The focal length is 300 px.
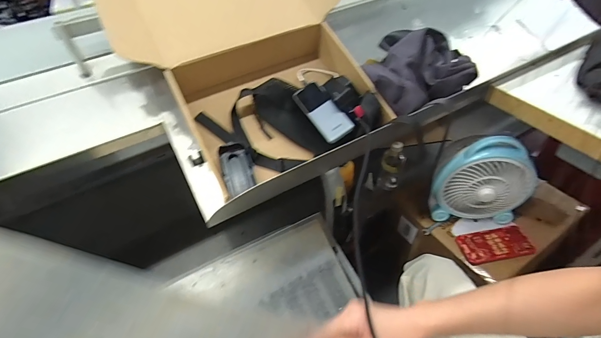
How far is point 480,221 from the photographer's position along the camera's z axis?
79.8 centimetres

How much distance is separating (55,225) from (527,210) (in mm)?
1614

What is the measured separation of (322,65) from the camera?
0.653m

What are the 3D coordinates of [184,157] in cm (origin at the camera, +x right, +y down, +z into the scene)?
(-21.0, -2.1, 54.4)

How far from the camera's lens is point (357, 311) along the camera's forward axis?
0.371m

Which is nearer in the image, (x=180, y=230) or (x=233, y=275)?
(x=233, y=275)

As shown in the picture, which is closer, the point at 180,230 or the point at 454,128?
the point at 454,128

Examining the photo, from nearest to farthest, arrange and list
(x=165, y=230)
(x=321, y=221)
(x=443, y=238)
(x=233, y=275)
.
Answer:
1. (x=233, y=275)
2. (x=321, y=221)
3. (x=443, y=238)
4. (x=165, y=230)

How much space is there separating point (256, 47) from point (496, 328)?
0.565 meters

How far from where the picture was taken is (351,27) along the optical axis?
2.428ft

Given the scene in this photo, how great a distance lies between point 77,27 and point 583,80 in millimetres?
949

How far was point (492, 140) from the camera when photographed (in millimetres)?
645

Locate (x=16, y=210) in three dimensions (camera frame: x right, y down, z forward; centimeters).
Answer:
(-104.0, 15.1, 110.3)

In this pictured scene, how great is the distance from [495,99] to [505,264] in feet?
1.366

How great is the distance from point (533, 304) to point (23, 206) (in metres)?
1.501

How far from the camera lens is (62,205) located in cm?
118.7

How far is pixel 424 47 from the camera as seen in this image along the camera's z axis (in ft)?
2.047

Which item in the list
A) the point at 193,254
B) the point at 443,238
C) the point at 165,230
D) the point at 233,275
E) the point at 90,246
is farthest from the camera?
the point at 165,230

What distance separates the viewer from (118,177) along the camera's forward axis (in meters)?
1.279

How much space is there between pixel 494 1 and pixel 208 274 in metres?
1.180

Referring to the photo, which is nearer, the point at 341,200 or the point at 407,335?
the point at 407,335

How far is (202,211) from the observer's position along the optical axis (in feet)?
1.707

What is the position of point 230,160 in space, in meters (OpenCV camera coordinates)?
(-0.126, -0.016, 0.541)
